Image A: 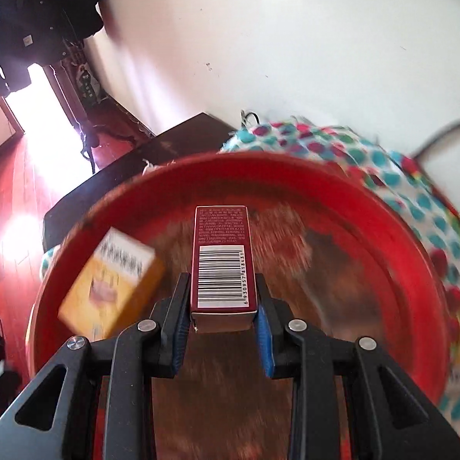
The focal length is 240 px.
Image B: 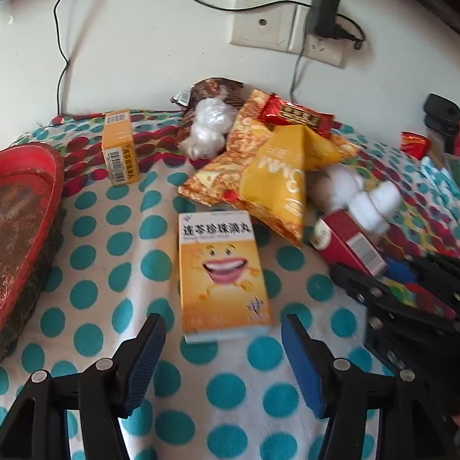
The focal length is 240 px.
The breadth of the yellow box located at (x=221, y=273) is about 49mm.
